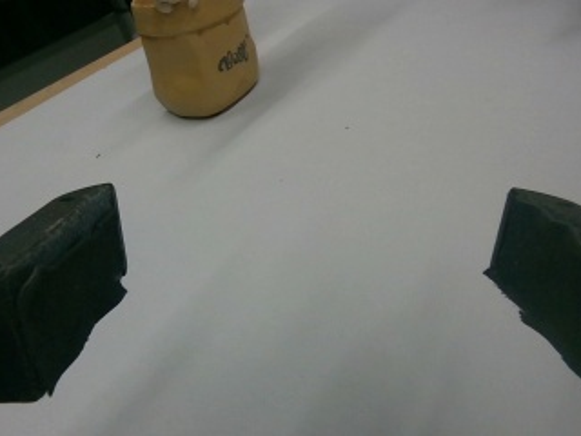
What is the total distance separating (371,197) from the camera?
20.4cm

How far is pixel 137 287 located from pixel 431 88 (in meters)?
0.22

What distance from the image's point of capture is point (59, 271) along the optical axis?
0.225 feet

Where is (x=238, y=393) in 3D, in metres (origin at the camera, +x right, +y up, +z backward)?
(-0.019, -0.064, -0.143)

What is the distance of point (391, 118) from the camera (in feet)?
0.82

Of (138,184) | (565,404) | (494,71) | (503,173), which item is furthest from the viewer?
(494,71)

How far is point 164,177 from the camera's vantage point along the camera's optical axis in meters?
0.25

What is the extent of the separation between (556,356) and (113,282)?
14.2 centimetres

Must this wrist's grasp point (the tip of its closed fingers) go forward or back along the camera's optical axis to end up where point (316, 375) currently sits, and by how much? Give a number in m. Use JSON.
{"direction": "forward", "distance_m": 0.031}

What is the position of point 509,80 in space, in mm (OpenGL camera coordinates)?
(143, 89, -260)

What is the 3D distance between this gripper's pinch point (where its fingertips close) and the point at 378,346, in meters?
0.06

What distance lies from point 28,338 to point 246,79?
0.27 meters

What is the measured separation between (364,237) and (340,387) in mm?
71

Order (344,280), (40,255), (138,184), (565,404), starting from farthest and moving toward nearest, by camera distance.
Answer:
(138,184) > (344,280) > (565,404) > (40,255)

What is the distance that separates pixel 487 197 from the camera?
0.626ft

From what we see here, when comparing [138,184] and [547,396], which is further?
[138,184]

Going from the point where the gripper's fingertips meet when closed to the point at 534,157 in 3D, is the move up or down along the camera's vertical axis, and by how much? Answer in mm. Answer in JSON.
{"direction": "up", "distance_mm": 33}

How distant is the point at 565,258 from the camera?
0.07 meters

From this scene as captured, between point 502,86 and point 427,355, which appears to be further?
point 502,86

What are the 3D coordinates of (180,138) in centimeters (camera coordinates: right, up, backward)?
(-7.8, 5.6, -27.7)

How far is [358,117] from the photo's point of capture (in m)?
0.26

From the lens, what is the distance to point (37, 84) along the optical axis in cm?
151.1

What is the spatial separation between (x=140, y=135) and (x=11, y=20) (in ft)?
5.25

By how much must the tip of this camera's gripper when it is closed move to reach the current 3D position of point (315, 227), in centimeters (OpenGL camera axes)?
(0.5, -0.3, -8.3)

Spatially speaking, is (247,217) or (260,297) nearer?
(260,297)

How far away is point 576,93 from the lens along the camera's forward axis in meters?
0.24

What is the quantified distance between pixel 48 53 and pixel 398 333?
183.4 centimetres
